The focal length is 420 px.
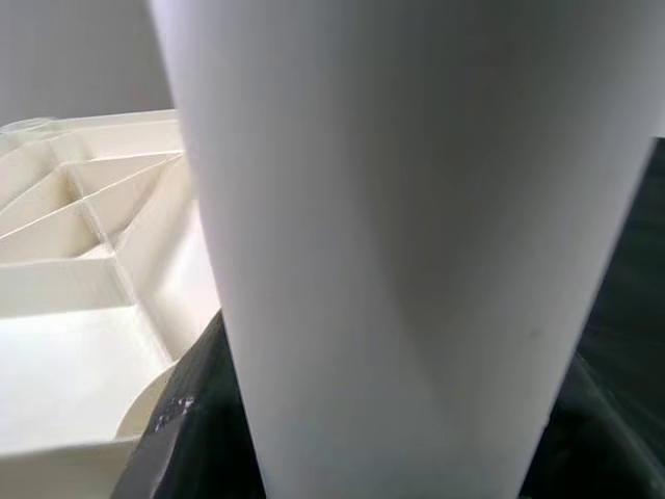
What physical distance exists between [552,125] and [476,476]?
1.85 inches

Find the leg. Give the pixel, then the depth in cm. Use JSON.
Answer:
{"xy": [395, 261], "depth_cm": 4.8}

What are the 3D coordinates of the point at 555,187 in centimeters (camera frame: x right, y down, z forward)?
(2.4, -0.6, 4.5)

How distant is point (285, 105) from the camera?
0.142 feet

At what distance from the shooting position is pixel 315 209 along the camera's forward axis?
1.85 inches

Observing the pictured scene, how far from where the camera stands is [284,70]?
0.041m

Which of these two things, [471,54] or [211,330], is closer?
[471,54]

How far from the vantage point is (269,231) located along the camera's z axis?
0.164 ft

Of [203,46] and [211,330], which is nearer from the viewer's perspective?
[203,46]

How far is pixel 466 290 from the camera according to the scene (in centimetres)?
5.0

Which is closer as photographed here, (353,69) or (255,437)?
(353,69)

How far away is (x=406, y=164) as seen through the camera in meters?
0.043

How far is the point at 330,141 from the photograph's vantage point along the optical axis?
0.142 feet

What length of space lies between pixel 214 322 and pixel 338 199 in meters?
0.035

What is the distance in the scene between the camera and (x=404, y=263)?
0.157ft

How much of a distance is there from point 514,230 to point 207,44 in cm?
3.8

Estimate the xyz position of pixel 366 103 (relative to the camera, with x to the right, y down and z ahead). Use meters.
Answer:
(0.004, -0.014, 0.041)
